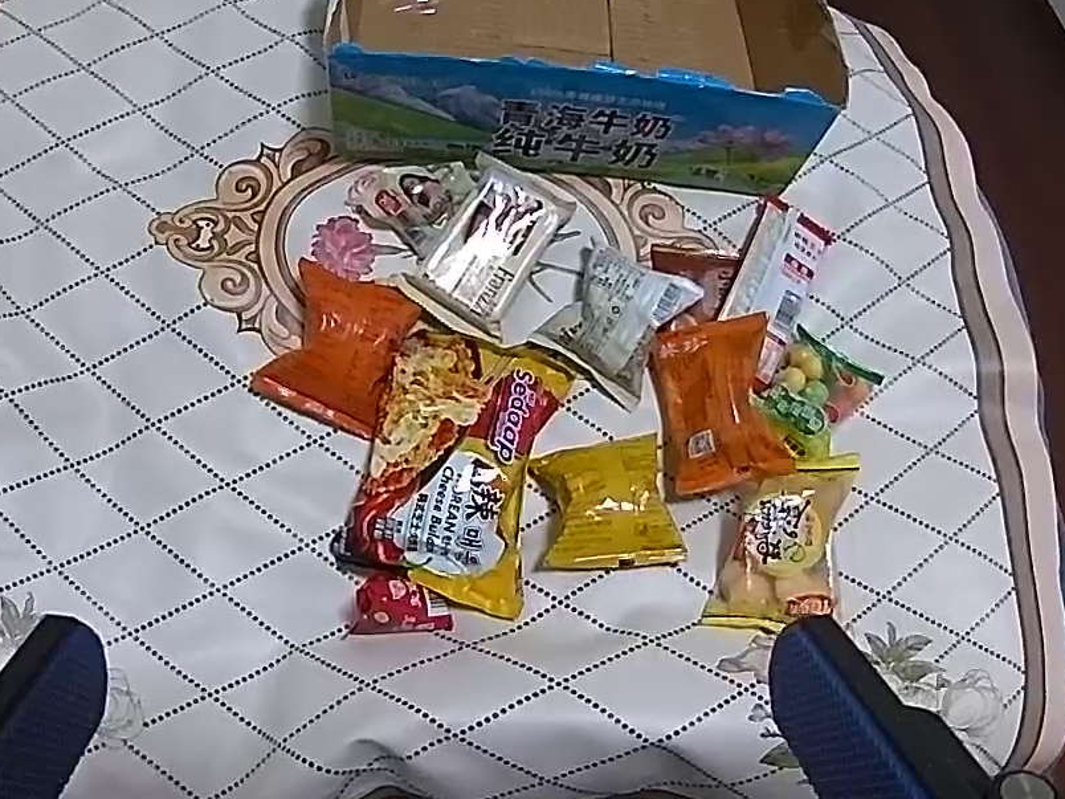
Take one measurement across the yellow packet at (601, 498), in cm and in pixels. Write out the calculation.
Physical span ~ 6.4 cm
Opposite edges: (592, 445), (615, 569)
Span in the image = sqrt((615 - 592)**2 + (569 - 445)**2) = 126 px
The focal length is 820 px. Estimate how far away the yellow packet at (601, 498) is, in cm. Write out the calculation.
Distance = focal length * physical span / span in the image = 820 * 6.4 / 126 = 41.7 cm
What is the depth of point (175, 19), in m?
0.462
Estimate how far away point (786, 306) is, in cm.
43.3
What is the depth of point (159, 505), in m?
0.390
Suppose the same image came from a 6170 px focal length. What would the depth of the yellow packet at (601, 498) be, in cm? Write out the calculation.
Distance = focal length * physical span / span in the image = 6170 * 6.4 / 126 = 313.4 cm
